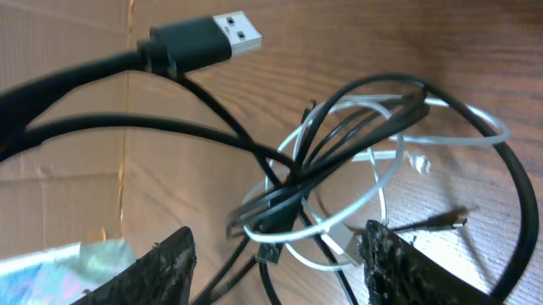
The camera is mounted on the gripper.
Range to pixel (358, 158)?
It's 26.1 cm away.
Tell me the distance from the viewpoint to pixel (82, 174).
I'd say 73.5 cm.
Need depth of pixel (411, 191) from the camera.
I'd estimate 22.7 cm.
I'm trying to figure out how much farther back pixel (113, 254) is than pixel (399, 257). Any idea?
About 78.5 cm further away.
